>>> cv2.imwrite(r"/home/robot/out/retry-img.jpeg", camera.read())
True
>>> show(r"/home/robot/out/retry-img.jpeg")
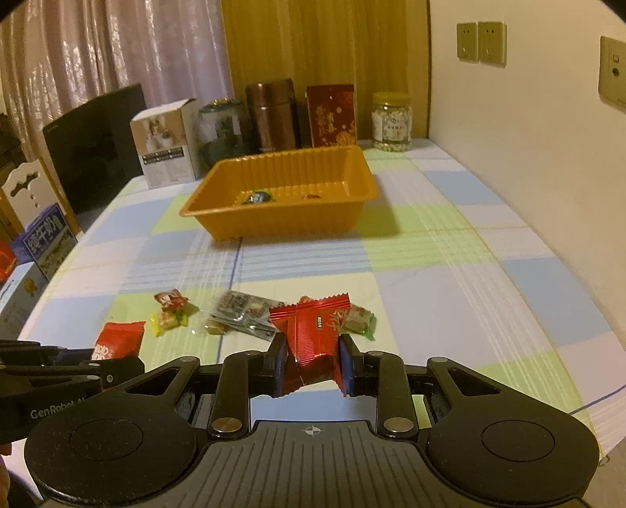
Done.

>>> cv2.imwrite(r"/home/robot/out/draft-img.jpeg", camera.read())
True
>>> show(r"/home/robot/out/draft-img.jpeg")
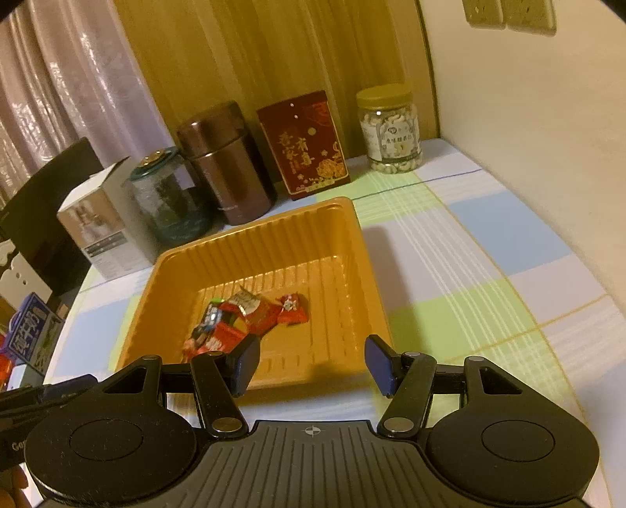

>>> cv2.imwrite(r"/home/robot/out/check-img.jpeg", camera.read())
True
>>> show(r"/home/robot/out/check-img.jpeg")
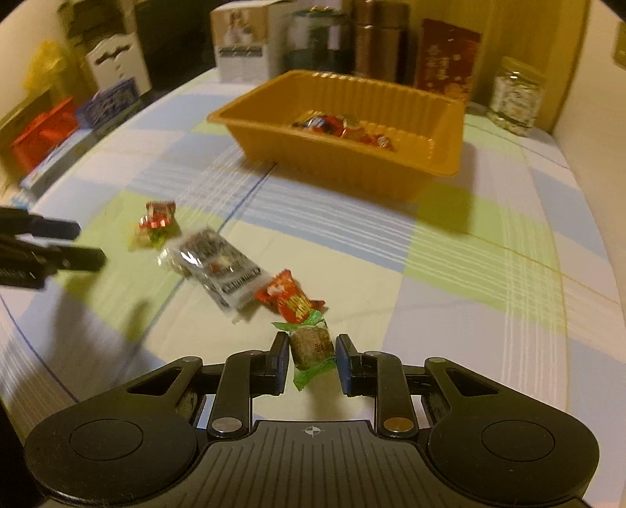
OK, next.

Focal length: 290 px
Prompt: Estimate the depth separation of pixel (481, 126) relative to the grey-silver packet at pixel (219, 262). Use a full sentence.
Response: The depth offset of pixel (481, 126) relative to the grey-silver packet at pixel (219, 262) is 0.198 metres.

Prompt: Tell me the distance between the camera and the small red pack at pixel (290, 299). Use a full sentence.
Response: The distance between the lens and the small red pack at pixel (290, 299) is 0.196 metres.

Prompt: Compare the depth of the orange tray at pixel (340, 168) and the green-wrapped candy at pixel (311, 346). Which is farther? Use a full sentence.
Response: Of the orange tray at pixel (340, 168) and the green-wrapped candy at pixel (311, 346), the one sitting further away is the orange tray.

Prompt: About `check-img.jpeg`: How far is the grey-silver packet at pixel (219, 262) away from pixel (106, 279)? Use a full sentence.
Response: The straight-line distance between the grey-silver packet at pixel (219, 262) and pixel (106, 279) is 0.132 metres.

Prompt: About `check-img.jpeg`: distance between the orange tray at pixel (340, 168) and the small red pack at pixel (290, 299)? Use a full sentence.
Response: A string stretched from the orange tray at pixel (340, 168) to the small red pack at pixel (290, 299) would measure 0.153 metres.

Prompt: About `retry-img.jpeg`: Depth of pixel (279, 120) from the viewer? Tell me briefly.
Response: In camera coordinates, pixel (279, 120) has a depth of 0.578 metres.

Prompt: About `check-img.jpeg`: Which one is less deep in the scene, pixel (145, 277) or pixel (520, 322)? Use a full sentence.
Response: Comparing pixel (145, 277) and pixel (520, 322), the smaller distance from the camera belongs to pixel (520, 322).

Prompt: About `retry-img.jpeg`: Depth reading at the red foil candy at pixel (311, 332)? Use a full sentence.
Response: The red foil candy at pixel (311, 332) appears at a camera distance of 0.138 metres.

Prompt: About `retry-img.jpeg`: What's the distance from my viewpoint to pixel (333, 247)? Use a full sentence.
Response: Relative to the camera, pixel (333, 247) sits at a depth of 0.383 metres.

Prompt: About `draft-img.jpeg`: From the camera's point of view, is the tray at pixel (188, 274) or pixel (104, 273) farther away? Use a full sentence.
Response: In terms of distance to the camera, between pixel (104, 273) and the tray at pixel (188, 274) the larger belongs to pixel (104, 273).

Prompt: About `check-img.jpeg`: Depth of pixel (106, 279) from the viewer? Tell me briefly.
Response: Pixel (106, 279) has a depth from the camera of 0.231 metres.

